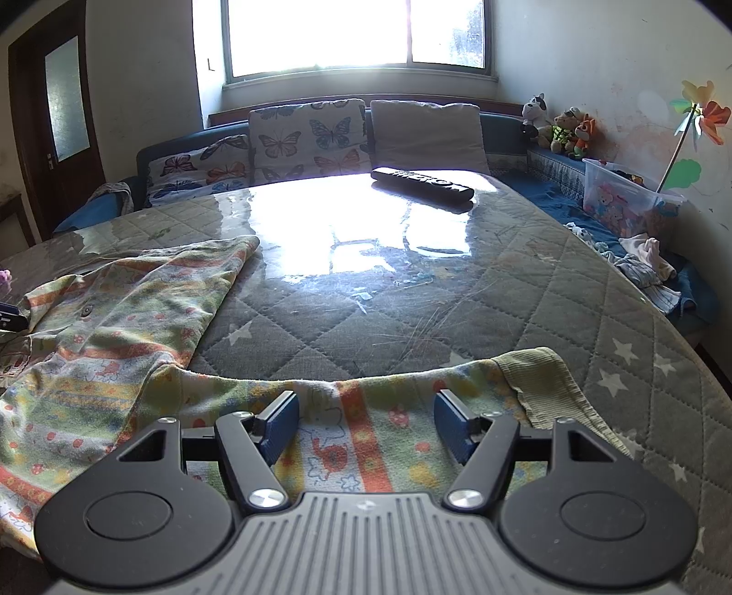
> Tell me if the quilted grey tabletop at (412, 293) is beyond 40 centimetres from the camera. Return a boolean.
false
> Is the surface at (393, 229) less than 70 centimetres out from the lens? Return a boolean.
true
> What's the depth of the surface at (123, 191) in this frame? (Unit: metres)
1.354 metres
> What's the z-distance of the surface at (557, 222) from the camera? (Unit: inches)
14.8 inches
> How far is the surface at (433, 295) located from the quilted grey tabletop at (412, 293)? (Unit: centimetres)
1.6 centimetres
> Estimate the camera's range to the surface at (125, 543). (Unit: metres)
0.035 metres
